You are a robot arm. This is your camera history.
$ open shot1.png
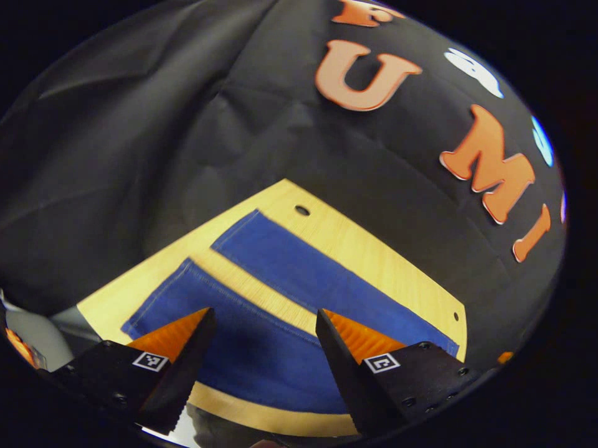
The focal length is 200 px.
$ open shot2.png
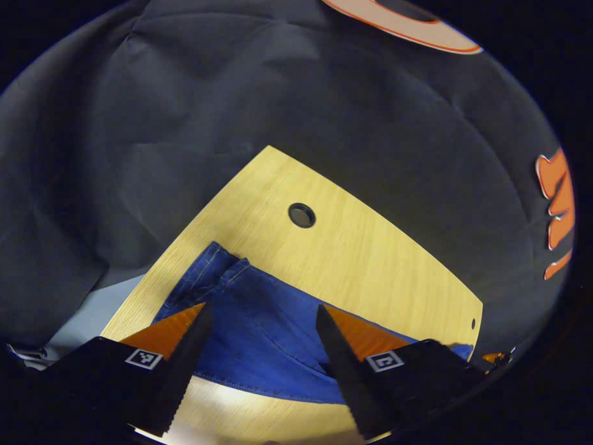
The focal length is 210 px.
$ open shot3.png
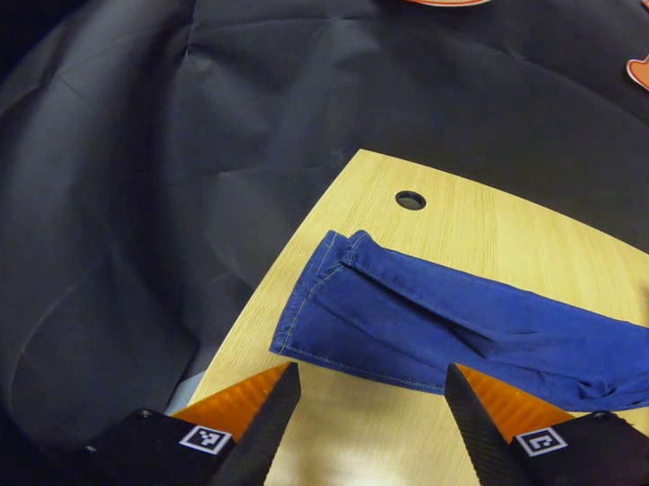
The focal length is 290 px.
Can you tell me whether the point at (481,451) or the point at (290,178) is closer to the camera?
The point at (481,451).
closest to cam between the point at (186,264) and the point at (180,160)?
The point at (180,160).
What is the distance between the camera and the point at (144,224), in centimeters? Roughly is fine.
Approx. 53 cm.
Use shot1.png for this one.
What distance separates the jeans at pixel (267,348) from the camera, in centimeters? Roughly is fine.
Approx. 26 cm.
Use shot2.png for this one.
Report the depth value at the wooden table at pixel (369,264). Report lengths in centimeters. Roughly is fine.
Approx. 40 cm.
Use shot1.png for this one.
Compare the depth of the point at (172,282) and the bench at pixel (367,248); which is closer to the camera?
The point at (172,282).
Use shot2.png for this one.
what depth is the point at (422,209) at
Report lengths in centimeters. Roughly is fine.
Approx. 45 cm.
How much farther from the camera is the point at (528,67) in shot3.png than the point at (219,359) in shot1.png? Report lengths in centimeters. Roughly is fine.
4 cm.
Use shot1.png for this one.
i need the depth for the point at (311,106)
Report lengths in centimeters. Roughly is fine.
Approx. 57 cm.
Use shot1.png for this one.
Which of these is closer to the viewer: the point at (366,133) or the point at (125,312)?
The point at (125,312).
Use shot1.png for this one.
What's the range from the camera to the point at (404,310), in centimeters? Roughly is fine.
Approx. 49 cm.
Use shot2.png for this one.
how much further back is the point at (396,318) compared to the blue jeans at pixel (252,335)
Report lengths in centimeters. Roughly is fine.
Approx. 13 cm.
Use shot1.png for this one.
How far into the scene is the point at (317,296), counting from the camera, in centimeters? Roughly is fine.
Approx. 40 cm.
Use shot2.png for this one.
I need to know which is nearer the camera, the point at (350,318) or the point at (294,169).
The point at (350,318).
